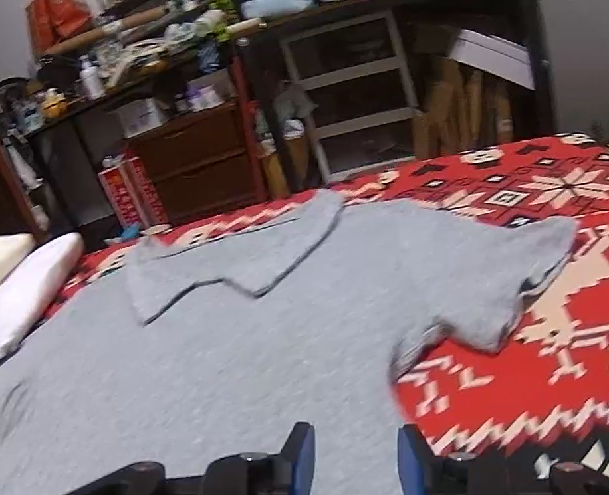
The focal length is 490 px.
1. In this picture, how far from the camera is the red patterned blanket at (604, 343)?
Somewhere near 9.6 in.
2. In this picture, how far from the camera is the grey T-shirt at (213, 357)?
Somewhere near 13.7 in.
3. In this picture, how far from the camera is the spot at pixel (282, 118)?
Somewhere near 71.5 in.
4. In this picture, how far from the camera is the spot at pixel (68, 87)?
Somewhere near 79.6 in.
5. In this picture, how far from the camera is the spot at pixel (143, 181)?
Somewhere near 85.2 in.
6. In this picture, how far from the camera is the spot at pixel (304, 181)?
Somewhere near 75.1 in.
